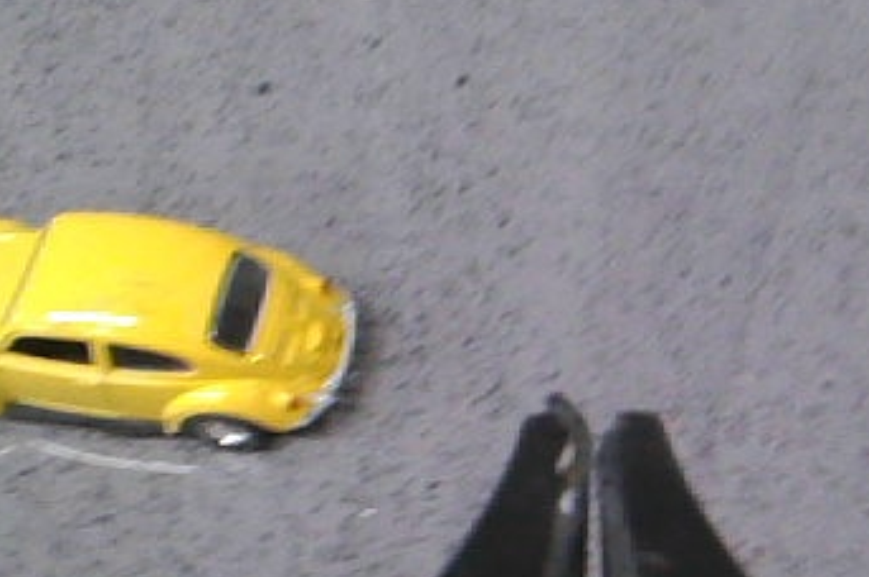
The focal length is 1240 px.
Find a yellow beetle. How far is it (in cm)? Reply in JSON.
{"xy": [196, 330], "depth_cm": 28.0}
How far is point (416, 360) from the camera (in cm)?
31.8
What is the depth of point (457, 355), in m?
0.32
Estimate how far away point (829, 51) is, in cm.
40.0
